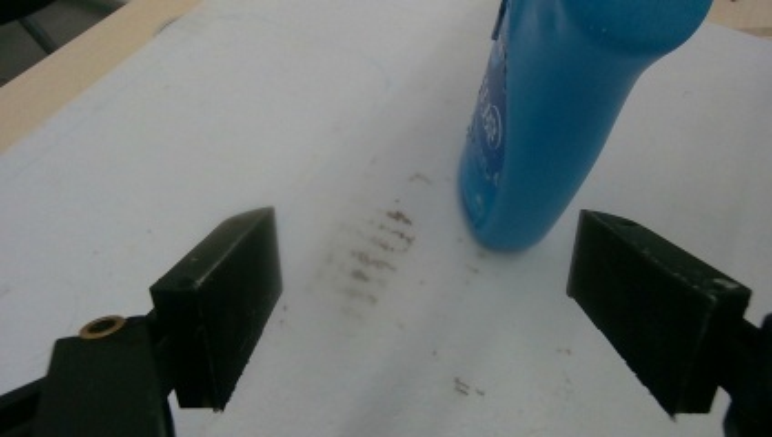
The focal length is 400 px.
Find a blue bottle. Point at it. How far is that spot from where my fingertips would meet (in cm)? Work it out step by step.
Where the fingertips would meet: at (419, 245), depth ≈ 11.4 cm
Blue bottle: at (574, 50), depth ≈ 12.5 cm
Forward = object depth − fingertip depth = 12.5 − 11.4 = 1.1 cm
Right of the fingertips ≈ 5.0 cm
Down from the fingertips ≈ -6.1 cm
Straight-line distance = √(forward² + right² + down²) = √(1.1² + 5.0² + (-6.1)²) = 8.0 cm
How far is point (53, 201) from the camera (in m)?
0.25
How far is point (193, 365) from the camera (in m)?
0.07
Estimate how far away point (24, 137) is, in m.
0.28
